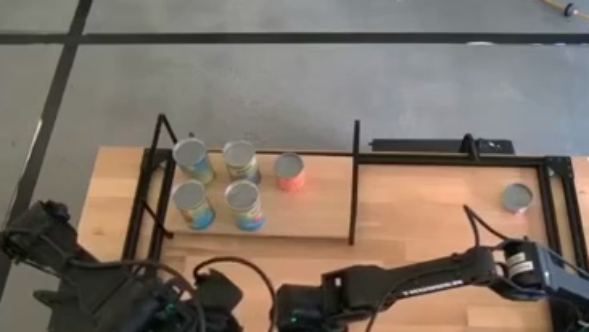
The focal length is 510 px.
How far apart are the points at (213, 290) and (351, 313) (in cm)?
20.9
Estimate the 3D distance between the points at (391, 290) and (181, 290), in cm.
29.9
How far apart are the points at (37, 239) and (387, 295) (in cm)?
45.5
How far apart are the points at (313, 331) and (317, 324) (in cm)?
1.5
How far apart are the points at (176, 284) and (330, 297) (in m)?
0.229
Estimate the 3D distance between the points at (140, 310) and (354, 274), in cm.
33.2
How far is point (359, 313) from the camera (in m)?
0.763
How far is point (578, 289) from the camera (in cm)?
84.8
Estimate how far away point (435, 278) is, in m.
0.736
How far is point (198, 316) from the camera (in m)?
0.651
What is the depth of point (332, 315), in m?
0.791
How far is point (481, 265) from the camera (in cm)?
71.6
